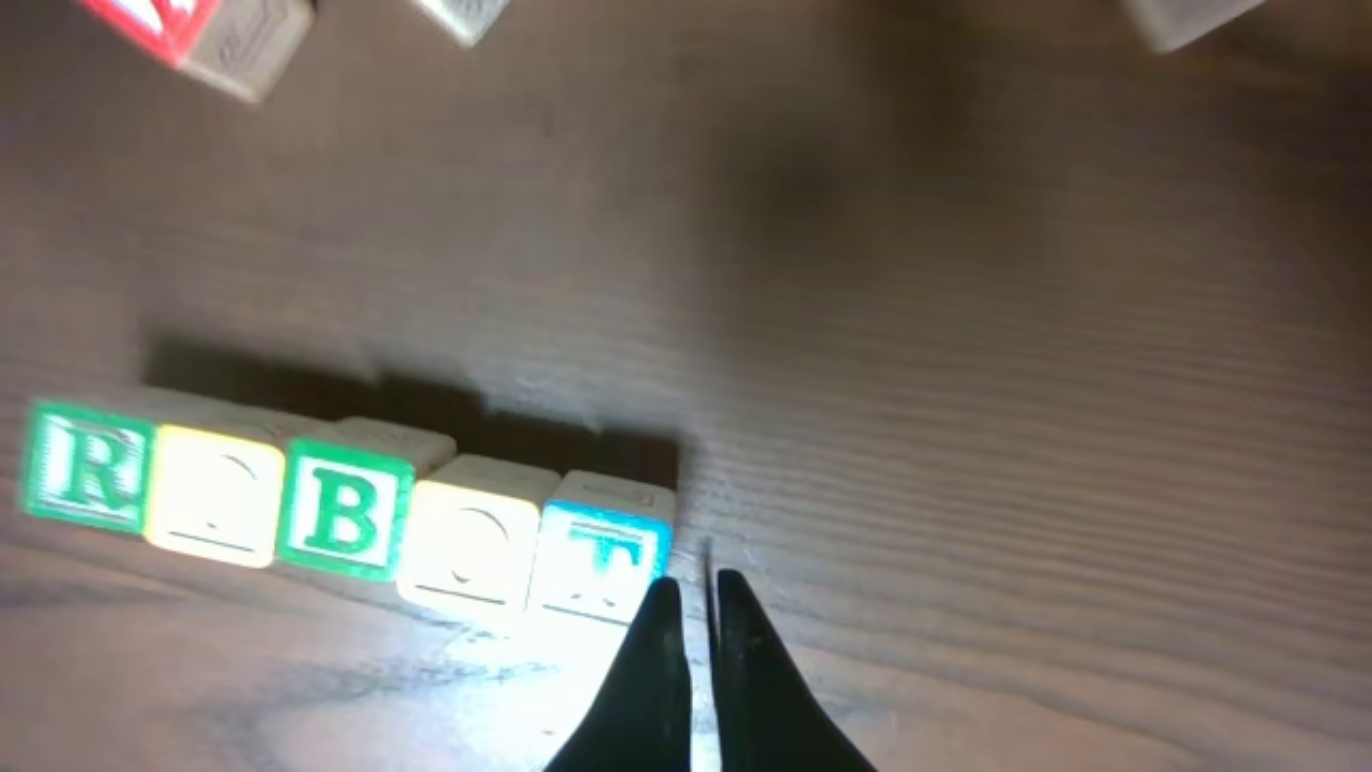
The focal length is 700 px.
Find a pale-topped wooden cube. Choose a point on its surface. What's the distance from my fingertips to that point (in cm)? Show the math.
Where the fingertips would meet: at (678, 638), depth ≈ 9.5 cm
Pale-topped wooden cube: at (479, 500), depth ≈ 15.9 cm
Ahead = object depth − fingertip depth = 15.9 − 9.5 = 6.4 cm
Right of the fingertips ≈ -4.6 cm
Down from the fingertips ≈ -0.8 cm
Total distance = √(ahead² + right² + down²) = √(6.4² + (-4.6)² + (-0.8)²) = 7.9 cm
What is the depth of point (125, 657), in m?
0.198
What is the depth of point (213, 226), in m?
0.185
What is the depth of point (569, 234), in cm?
18.2
